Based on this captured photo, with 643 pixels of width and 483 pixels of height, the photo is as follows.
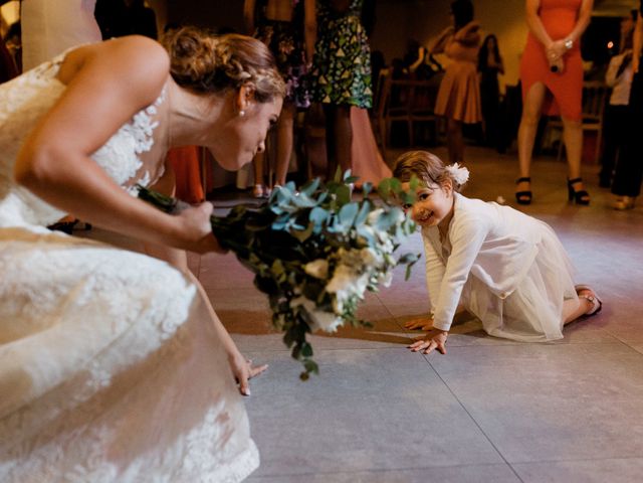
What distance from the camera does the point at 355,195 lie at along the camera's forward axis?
5418 mm

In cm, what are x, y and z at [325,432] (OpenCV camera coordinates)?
(1, 53, 191)

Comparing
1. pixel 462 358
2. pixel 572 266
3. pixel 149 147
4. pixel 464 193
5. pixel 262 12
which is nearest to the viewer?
pixel 149 147

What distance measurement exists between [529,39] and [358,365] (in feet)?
12.1

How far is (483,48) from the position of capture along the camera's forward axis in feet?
33.0

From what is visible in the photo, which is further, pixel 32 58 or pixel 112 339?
pixel 32 58

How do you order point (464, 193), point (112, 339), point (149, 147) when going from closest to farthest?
point (112, 339) → point (149, 147) → point (464, 193)

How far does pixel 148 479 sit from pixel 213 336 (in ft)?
1.01

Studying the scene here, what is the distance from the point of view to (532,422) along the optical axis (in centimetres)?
198

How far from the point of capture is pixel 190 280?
144 centimetres

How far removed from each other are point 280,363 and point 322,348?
0.69 ft

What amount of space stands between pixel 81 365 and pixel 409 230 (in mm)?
710

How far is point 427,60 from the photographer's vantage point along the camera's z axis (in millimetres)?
11805

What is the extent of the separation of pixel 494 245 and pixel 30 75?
1745 millimetres

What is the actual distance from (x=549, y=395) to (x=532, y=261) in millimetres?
671

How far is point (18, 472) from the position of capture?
1319 mm

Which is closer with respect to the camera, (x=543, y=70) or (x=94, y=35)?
(x=94, y=35)

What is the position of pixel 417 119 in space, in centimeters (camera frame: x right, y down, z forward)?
(148, -188, 1055)

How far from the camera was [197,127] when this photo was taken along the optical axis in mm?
1675

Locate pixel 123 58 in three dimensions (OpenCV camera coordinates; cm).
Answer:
(-40, -36, 137)

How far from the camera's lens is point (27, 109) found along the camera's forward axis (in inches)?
58.5

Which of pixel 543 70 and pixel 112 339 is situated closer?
pixel 112 339

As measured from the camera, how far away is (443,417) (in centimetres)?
201
